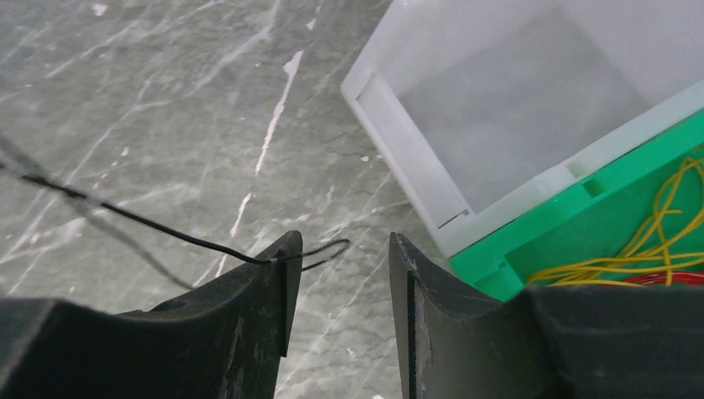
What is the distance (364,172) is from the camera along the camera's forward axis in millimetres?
238

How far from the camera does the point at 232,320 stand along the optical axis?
7.8cm

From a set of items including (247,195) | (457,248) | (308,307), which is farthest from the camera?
(247,195)

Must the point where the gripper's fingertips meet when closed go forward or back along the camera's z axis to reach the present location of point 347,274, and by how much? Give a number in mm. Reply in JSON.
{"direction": "forward", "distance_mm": 72}

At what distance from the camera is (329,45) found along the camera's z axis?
26.6cm

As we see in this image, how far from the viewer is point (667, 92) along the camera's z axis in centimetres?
21.6

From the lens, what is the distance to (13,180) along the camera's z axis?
260mm

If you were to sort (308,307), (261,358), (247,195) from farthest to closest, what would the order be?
1. (247,195)
2. (308,307)
3. (261,358)

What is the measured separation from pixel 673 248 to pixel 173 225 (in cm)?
30.3

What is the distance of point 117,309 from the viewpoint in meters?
0.23

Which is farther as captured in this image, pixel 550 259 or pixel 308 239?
pixel 308 239

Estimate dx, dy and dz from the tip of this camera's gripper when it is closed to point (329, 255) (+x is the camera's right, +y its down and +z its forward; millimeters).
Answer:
(-13, 17, 76)

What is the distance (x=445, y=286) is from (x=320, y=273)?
14.3 cm

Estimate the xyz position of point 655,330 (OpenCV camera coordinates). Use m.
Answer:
(0.027, 0.012, 0.032)

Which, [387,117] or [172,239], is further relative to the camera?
[172,239]

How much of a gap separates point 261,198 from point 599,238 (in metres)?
0.21

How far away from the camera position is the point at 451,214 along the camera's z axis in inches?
7.27

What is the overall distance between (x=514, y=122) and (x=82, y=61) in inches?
13.00

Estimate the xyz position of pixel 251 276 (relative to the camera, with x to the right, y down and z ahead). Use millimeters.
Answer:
(-29, 22, 100)

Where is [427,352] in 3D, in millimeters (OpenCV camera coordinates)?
(16, 36, 83)

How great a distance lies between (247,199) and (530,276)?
0.585ft

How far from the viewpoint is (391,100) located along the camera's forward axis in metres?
0.20

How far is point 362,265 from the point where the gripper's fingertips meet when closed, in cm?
7.7

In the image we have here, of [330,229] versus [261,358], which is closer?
[261,358]

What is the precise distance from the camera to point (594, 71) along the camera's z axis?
240 millimetres

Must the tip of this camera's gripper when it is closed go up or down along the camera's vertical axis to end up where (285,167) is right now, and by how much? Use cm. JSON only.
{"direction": "up", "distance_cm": 3.9}

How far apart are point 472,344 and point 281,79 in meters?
0.25
